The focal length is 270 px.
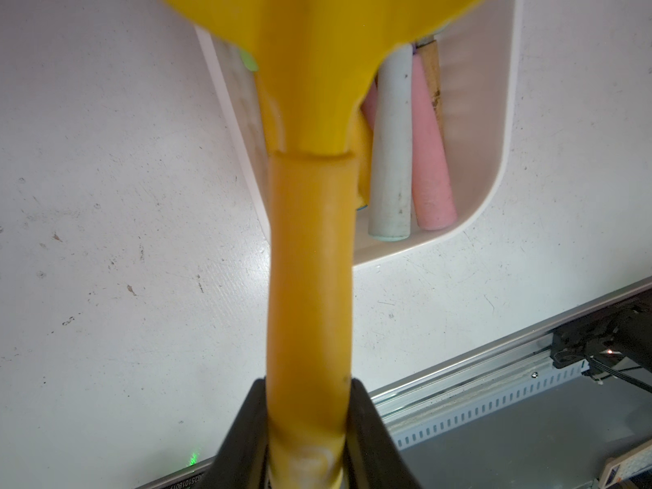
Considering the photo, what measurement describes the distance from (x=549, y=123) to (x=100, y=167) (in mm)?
371

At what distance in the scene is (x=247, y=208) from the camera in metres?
0.219

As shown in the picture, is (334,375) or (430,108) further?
(430,108)

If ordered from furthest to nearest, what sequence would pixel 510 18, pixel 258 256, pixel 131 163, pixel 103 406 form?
pixel 103 406, pixel 258 256, pixel 131 163, pixel 510 18

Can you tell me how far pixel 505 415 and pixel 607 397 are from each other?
0.654 ft

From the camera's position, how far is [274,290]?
0.066m

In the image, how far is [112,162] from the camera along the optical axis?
0.181 metres

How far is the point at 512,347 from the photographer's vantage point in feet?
1.262

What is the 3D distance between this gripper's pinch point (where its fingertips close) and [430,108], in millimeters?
168

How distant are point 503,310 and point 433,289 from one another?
0.110 meters

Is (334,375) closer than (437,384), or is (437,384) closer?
(334,375)

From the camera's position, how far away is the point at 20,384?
228mm

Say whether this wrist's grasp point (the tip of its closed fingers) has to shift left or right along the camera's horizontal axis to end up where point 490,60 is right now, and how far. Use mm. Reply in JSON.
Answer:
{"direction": "right", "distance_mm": 106}

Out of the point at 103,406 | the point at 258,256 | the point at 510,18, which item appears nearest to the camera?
the point at 510,18

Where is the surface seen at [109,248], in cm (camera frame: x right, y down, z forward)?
(-17.2, 0.3, 20.3)

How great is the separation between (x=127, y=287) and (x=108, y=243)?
0.129ft

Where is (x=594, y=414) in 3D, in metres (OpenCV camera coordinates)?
(0.457, 0.273, 0.512)

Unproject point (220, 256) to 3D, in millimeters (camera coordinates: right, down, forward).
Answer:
(-92, 10, 230)

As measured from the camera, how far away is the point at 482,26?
0.171 metres

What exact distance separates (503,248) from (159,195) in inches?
13.23

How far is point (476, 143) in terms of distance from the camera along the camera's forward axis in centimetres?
19.6

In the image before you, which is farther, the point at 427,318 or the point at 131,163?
the point at 427,318

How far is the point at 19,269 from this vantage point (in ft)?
0.628

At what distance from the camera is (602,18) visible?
234 millimetres

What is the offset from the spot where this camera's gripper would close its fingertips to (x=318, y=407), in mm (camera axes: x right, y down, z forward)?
(6, -11, -26)

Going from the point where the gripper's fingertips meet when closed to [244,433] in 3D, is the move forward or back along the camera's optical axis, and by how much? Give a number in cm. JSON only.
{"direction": "back", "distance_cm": 2.8}

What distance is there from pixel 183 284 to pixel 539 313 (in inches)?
16.49
